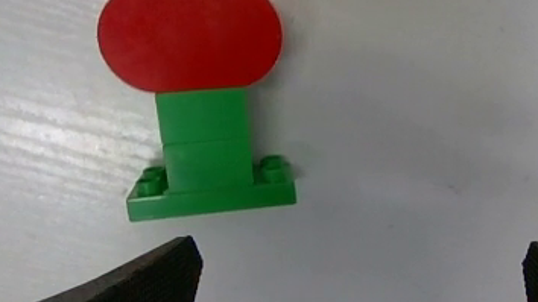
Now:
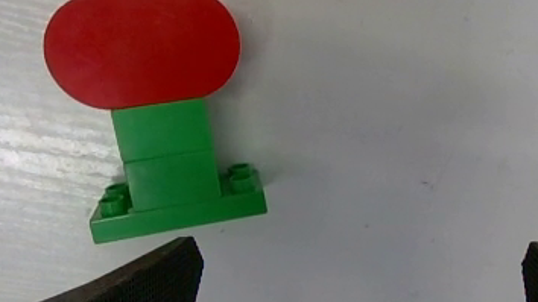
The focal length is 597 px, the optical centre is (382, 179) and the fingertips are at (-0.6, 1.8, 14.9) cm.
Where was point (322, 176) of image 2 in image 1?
[352, 174]
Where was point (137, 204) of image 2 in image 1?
[173, 185]
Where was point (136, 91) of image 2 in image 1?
[179, 77]
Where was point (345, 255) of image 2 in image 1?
[366, 254]
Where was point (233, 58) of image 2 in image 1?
[274, 51]
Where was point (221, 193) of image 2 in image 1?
[253, 181]
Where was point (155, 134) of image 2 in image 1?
[195, 119]
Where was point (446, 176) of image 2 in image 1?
[471, 182]
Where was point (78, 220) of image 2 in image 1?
[114, 199]
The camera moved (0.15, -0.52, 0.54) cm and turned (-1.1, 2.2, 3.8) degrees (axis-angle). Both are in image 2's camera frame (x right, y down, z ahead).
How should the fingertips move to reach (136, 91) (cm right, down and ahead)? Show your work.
Same point in image 1: (179, 77)
Lens distortion: small
Corrected for the turn = (179, 77) rotated by (1.1, -2.2, -3.8) degrees = (146, 78)
Disparity in y = 78 - 91 = -13 px
Pixels from centre = 78 - 179 = -101 px
Depth = (focal length * move down - pixels from centre * move ahead) / disparity = (597 * (-0.52) - (-101) * 0.54) / (-13) = (-310.44 - (-54.54)) / (-13) = -255.9 / (-13) = 19.7 cm
Right of the camera = (x - centre x) * depth / focal length = (136 - 382) * 19.7 / 597 = -8.1 cm
Down from the camera = (y - centre y) * depth / focal length = (91 - 179) * 19.7 / 597 = -2.9 cm
From the fingertips = (right, down, depth) - fingertips = (-8.1, -2.9, 19.7) - (-0.6, 1.8, 14.9) = (-7.5, -4.7, 4.8) cm
Would closing now pinch that exact spot? no
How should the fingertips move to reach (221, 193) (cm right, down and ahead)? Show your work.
Same point in image 1: (253, 181)
Lens distortion: small
Corrected for the turn = (253, 181) rotated by (1.1, -2.2, -3.8) degrees = (229, 179)
Disparity in y = 179 - 193 = -14 px
Pixels from centre = 179 - 179 = 0 px
Depth = (focal length * move down - pixels from centre * move ahead) / disparity = (597 * (-0.52) - 0 * 0.54) / (-14) = (-310.44 - 0) / (-14) = -310.44 / (-14) = 22.2 cm
Right of the camera = (x - centre x) * depth / focal length = (221 - 382) * 22.2 / 597 = -6.0 cm
Down from the camera = (y - centre y) * depth / focal length = (193 - 179) * 22.2 / 597 = 0.5 cm
From the fingertips = (right, down, depth) - fingertips = (-6.0, 0.5, 22.2) - (-0.6, 1.8, 14.9) = (-5.4, -1.3, 7.3) cm
Would closing now pinch that exact spot? no
